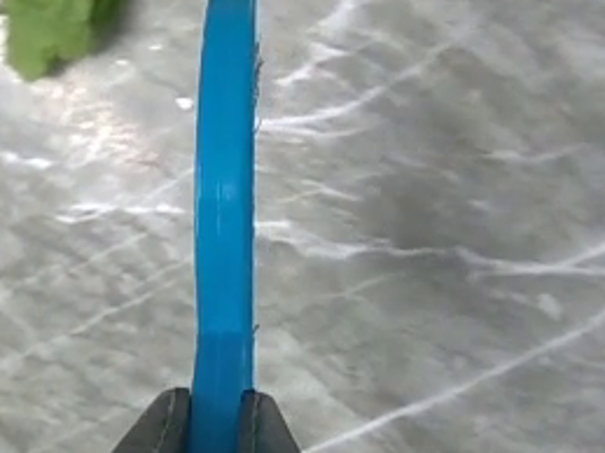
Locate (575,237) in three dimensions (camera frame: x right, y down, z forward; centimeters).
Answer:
(8.3, 0.4, 28.7)

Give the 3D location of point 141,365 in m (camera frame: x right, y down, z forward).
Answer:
(-0.058, 0.050, 0.323)

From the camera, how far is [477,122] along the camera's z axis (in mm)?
283

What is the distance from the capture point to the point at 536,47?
0.276 metres

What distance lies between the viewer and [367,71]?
285 millimetres

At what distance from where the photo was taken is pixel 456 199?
0.290 metres

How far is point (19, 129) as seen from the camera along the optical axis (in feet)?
1.010

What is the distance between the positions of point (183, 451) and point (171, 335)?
20.4 cm

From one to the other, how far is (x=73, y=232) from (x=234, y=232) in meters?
0.184

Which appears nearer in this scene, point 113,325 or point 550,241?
point 550,241

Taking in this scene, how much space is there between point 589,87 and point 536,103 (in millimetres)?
16

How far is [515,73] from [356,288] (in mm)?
83

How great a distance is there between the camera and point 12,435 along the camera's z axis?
33.9cm

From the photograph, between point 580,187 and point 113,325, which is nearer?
point 580,187

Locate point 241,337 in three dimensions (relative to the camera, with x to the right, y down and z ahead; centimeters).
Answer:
(-0.9, 1.7, 14.1)

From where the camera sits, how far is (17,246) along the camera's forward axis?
1.047 feet

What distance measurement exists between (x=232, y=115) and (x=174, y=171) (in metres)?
0.160

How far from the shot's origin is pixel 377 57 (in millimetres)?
283

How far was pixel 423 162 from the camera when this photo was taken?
289 millimetres

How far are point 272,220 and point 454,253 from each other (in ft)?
0.194
